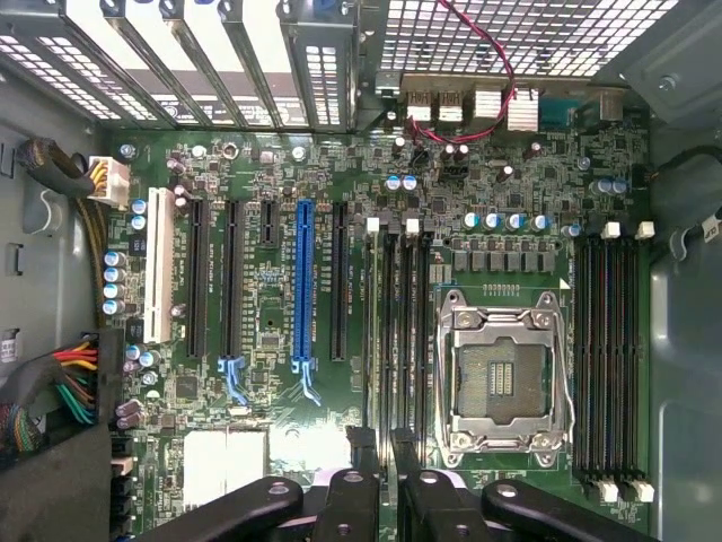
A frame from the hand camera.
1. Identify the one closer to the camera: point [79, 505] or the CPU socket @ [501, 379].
Point [79, 505].
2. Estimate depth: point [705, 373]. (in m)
0.227 metres.
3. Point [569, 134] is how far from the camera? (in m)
0.268 metres.
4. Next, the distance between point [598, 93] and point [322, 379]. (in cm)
22.4 centimetres.
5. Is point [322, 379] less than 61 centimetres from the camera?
Yes.
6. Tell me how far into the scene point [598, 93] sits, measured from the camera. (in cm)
24.4 centimetres.
